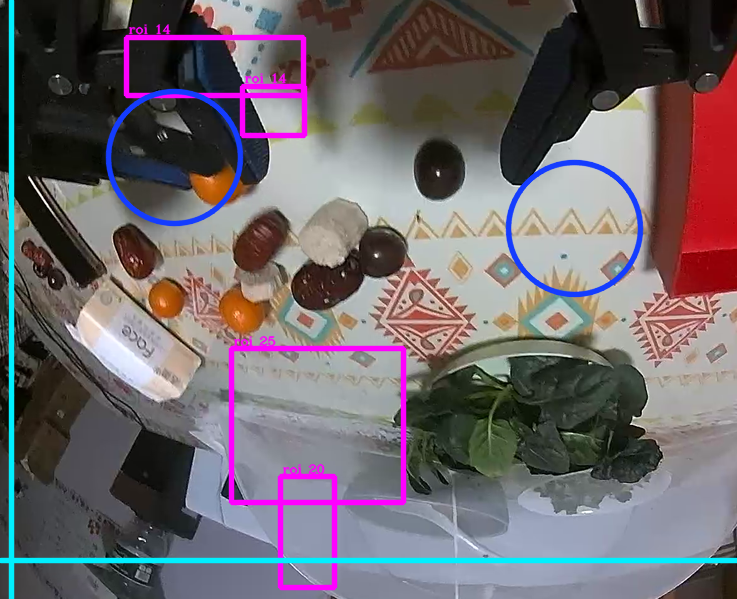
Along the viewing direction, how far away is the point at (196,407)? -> roughly 52.6 centimetres
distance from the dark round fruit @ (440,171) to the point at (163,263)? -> roughly 25.0 centimetres
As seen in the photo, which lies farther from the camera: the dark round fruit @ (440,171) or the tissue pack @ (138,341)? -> the tissue pack
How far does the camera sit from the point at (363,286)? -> roughly 25.6 centimetres
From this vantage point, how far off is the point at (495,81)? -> roughly 14.4 centimetres
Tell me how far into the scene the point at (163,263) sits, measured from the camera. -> roughly 29.7 centimetres
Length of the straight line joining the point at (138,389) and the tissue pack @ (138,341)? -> roughly 6.8 centimetres
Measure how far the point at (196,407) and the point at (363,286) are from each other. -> roughly 41.1 centimetres
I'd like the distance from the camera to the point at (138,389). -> roughly 36.7 centimetres
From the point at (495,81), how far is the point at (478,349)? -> roughly 18.5 centimetres
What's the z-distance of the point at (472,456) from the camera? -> roughly 25.6 centimetres
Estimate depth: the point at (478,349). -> roughly 27.0 centimetres
